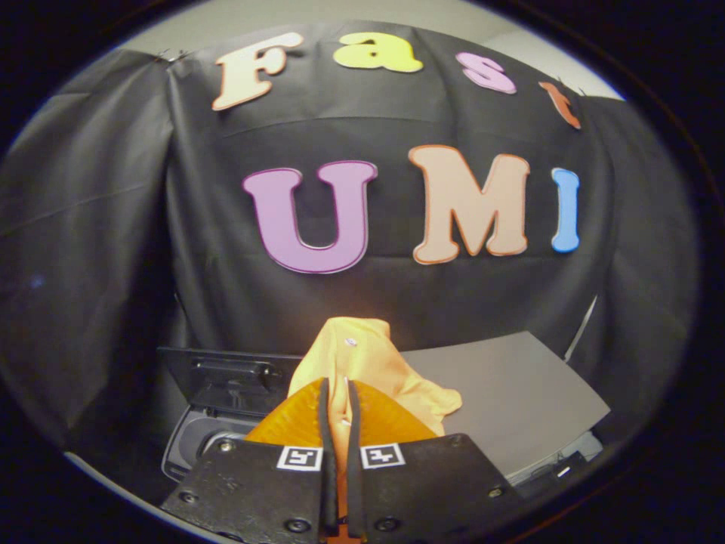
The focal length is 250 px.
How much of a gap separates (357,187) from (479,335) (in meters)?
0.578

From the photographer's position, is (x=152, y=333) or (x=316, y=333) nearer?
(x=152, y=333)

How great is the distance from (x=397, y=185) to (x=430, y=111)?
0.238 metres

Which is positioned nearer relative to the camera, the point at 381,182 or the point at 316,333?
the point at 381,182

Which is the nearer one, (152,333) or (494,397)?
(494,397)

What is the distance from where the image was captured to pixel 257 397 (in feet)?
1.316

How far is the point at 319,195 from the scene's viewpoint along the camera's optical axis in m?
0.522

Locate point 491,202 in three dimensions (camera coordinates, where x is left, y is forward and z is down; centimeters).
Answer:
(-31.1, 51.7, -19.1)

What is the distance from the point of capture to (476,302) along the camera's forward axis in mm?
624

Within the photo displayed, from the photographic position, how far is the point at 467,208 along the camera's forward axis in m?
0.519

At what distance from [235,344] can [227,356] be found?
33.1 cm

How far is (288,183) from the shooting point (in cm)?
50.9

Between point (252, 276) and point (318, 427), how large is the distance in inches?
23.28

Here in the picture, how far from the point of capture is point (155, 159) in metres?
0.389

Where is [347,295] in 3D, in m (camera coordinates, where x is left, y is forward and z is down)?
(0.039, 0.620, 0.069)

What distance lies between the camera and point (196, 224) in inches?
20.78

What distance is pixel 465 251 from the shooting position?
1.859ft
